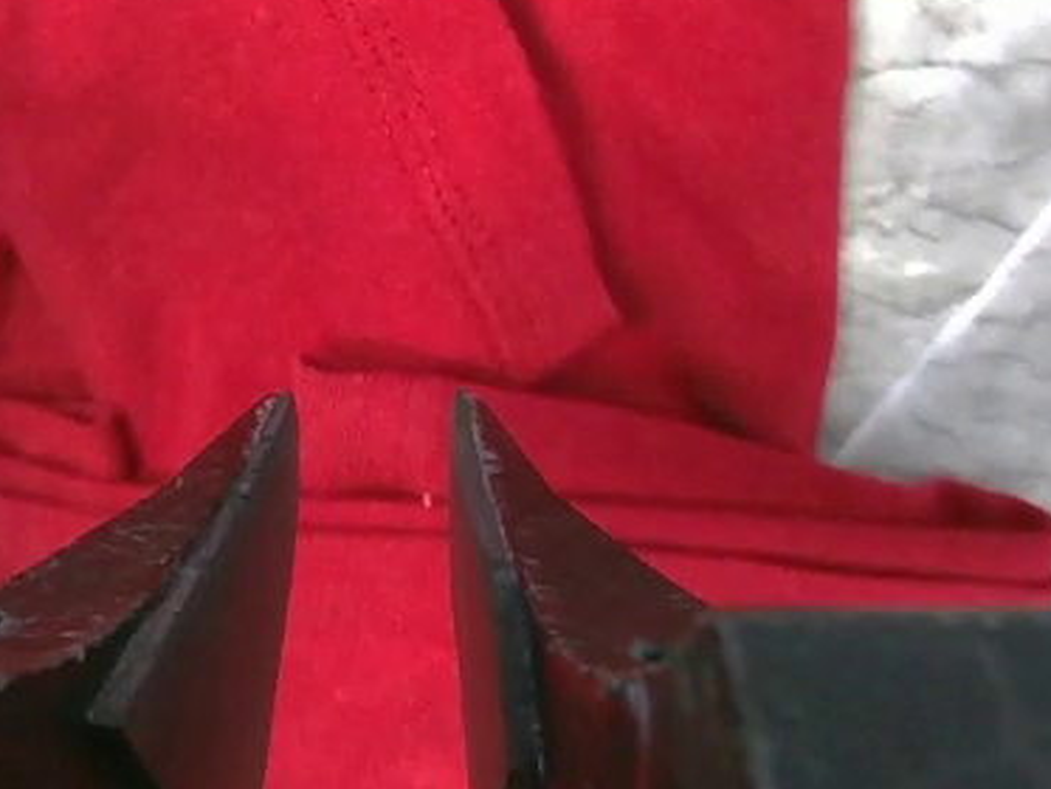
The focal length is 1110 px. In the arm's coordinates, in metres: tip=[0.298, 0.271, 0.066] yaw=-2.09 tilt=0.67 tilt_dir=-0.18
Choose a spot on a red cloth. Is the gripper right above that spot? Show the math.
Red cloth: pixel (133, 26)
Going straight down, the gripper lands at: (436, 346)
Gap right in the image ~ -0.053 m
Gap up in the image ~ 0.052 m
Image right, in the arm's axes = (cos(yaw), sin(yaw)) = (cos(-2.09), sin(-2.09)) = (-0.496, -0.868)
Image up, in the arm's axes = (-sin(yaw), cos(yaw)) = (0.868, -0.496)
Move = gap right * image right + gap up * image up = -0.053 * (-0.496, -0.868) + 0.052 * (0.868, -0.496) = (0.071, 0.020) m
Goal = tip + move = (0.298, 0.271) + (0.071, 0.020) = (0.369, 0.291) m
Length of the move = sqrt(0.071**2 + 0.020**2) = 0.074 m
Lined up (within 0.02 m)? 0.074 >= 0.02, so no
